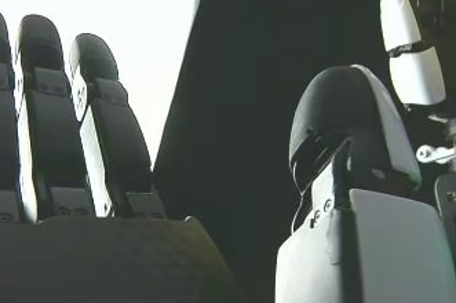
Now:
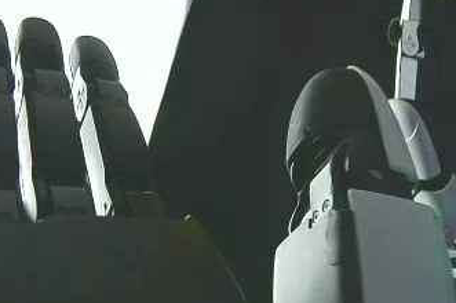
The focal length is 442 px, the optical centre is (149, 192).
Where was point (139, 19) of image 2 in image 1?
[147, 22]
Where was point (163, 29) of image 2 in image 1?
[171, 32]
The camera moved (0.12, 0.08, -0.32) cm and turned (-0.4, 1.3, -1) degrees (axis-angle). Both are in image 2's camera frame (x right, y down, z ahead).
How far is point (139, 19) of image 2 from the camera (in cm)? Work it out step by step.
In image 1: (147, 22)
Lens distortion: small
With the camera's turn undone = (147, 22) rotated by (0.4, -1.3, 1) degrees = (140, 18)
Parallax in x = 140 - 139 = 1 px, too small to triangulate
Depth: about 53.2 cm
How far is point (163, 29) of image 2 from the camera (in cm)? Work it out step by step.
In image 1: (171, 32)
Lens distortion: small
With the camera's turn undone = (171, 32) rotated by (0.4, -1.3, 1) degrees = (164, 29)
Parallax in x = 164 - 163 = 1 px, too small to triangulate
Depth: about 56.7 cm
